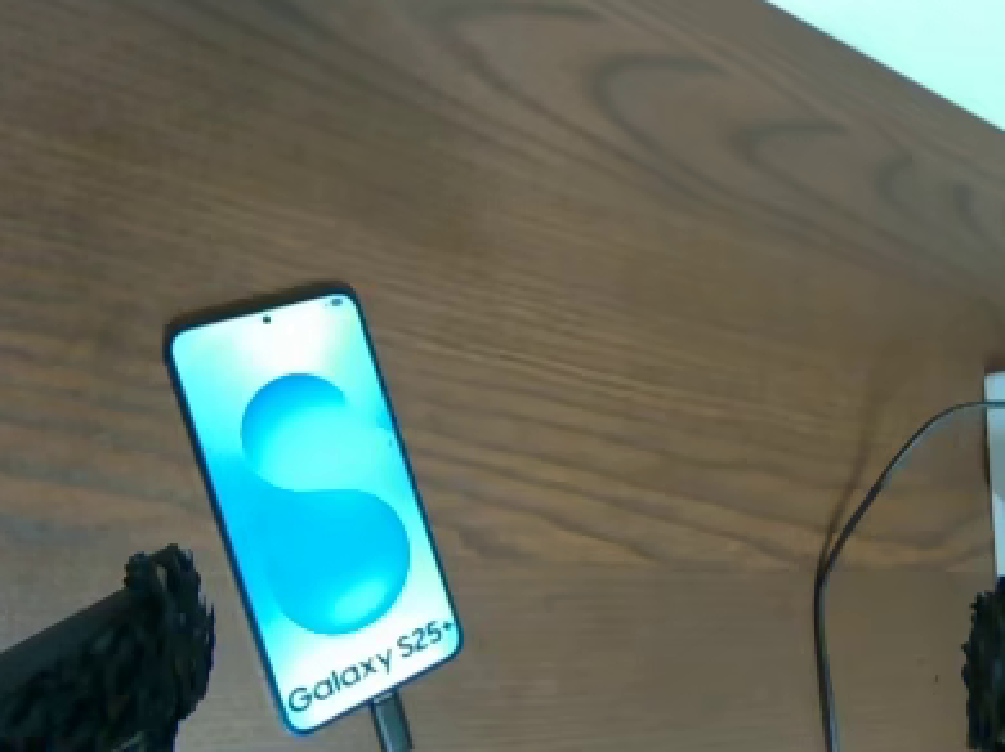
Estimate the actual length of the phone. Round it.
~16 cm
